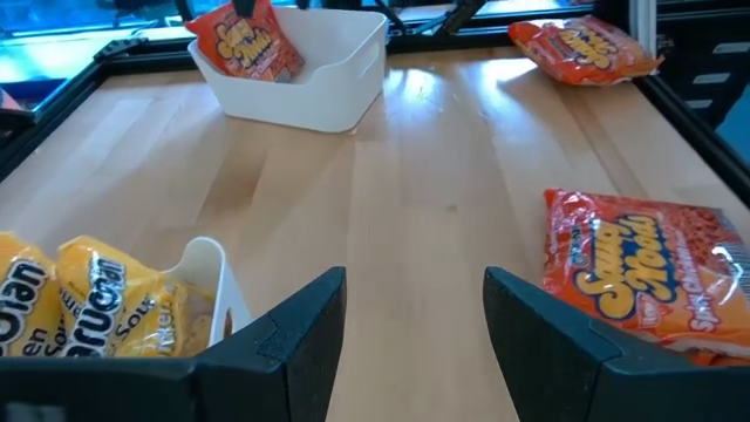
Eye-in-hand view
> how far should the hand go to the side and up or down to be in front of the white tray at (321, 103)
7.1 centimetres to the left, 2.9 centimetres up.
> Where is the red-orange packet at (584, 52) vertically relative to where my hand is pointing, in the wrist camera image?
8.3 centimetres up.
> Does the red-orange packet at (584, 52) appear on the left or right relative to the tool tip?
Right.
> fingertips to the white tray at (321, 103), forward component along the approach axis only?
Approx. 32.0 centimetres.
